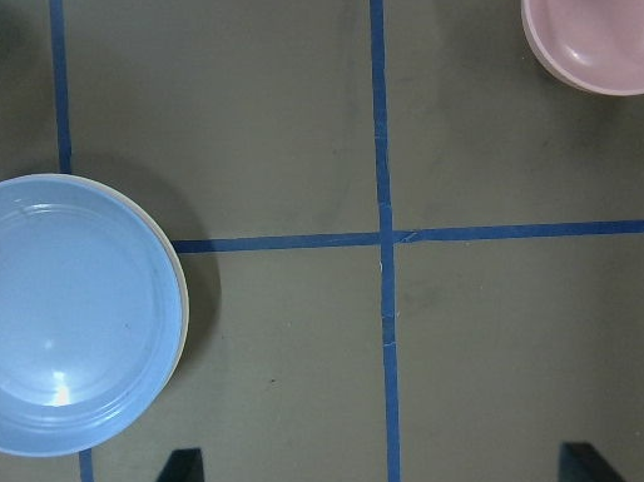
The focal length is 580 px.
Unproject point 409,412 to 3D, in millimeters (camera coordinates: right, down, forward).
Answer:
(69, 137, 457)

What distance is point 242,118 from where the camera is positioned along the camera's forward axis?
45.1cm

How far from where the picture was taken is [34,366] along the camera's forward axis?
461mm

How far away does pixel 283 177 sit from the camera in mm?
452

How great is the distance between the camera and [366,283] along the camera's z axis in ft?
1.486

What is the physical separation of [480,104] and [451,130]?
0.030 m

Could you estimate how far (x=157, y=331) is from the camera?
44.8 centimetres

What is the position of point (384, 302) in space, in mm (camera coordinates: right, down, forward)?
(49, 48, 453)

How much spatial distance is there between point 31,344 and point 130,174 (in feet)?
0.509

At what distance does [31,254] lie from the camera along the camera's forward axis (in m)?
0.456

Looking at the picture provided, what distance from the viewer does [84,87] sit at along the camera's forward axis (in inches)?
17.84

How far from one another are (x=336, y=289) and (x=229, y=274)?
0.085 meters

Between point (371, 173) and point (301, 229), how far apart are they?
70mm

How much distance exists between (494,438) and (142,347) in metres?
0.287

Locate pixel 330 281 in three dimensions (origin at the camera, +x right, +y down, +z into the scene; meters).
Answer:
(0.006, 0.031, 0.454)

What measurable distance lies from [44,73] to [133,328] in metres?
0.209

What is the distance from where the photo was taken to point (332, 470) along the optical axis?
1.521ft

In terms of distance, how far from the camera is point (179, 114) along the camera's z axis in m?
0.452
